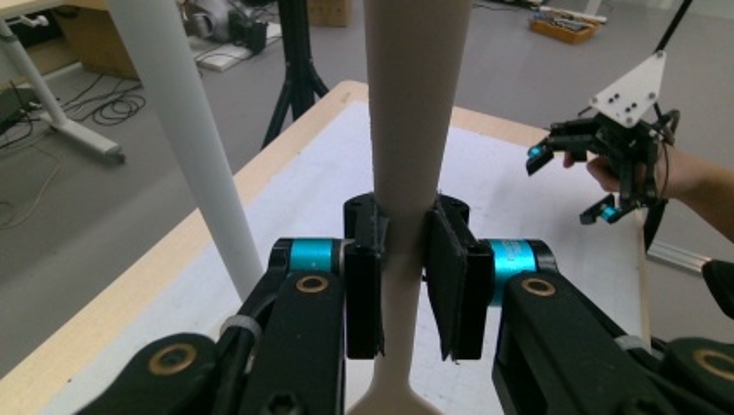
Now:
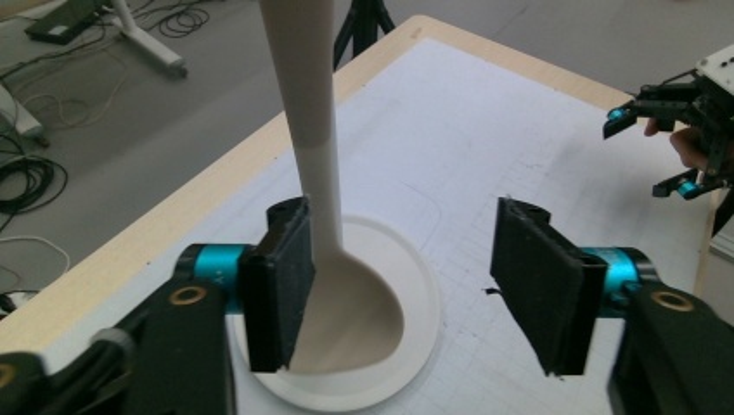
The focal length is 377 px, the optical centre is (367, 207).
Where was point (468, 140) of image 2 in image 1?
hidden
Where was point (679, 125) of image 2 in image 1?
[590, 155]
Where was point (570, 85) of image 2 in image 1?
[493, 129]
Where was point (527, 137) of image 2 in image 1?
[462, 182]
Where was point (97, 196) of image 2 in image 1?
[25, 302]
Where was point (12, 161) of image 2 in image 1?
out of view
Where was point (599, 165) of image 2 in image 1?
[533, 199]
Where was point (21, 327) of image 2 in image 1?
out of view
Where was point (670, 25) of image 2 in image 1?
[572, 65]
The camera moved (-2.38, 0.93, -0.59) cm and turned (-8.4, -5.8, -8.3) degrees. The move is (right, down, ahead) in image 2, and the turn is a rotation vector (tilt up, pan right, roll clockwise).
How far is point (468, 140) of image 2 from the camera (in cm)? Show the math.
Same point in image 1: hidden, so can't triangulate
Depth ~ 54.4 cm
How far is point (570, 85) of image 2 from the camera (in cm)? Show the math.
Same point in image 1: (493, 129)
Lens distortion: small
With the camera's turn undone = (493, 129) rotated by (8.4, 5.8, 8.3) degrees = (558, 88)
Shift in x = 558 - 570 = -12 px
Pixels from centre = 558 - 367 = 191 px
Depth = (focal length * move right - pixels from centre * move ahead) / shift = (377 * (-2.38) - 191 * (-0.59)) / (-12) = (-897.26 - (-112.69)) / (-12) = -784.57 / (-12) = 65.4 cm
